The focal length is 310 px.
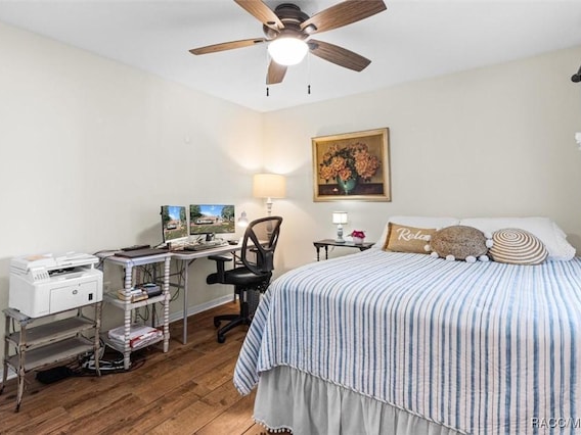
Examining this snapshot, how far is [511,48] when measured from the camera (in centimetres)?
263

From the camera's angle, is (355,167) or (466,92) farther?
(355,167)

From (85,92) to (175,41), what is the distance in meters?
0.86

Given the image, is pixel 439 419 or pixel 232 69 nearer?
pixel 439 419

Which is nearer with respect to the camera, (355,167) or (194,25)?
(194,25)

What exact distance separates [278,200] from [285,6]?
2.62 metres

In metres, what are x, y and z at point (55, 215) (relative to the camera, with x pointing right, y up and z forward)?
(-1.80, 0.01, 2.33)

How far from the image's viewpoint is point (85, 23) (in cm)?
213

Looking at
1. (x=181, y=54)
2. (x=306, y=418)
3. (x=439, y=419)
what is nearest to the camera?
(x=439, y=419)

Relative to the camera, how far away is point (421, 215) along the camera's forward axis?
3311 mm

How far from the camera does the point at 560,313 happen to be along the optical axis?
1.14 m

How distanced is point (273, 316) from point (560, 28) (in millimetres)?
2876

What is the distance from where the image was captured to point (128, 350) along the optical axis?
88.0 inches

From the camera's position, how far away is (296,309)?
160 centimetres

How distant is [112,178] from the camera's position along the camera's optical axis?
268 cm

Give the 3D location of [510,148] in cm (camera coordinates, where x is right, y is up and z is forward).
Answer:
(197, 62, 288)

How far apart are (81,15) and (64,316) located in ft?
7.10

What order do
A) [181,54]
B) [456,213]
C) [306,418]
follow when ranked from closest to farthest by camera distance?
[306,418]
[181,54]
[456,213]

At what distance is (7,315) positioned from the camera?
1943mm

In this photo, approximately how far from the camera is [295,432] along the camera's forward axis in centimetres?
153

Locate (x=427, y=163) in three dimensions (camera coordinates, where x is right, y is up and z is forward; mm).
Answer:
(1404, 553, 3279)

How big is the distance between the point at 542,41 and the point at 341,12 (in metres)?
1.94

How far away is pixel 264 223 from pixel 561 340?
214 centimetres
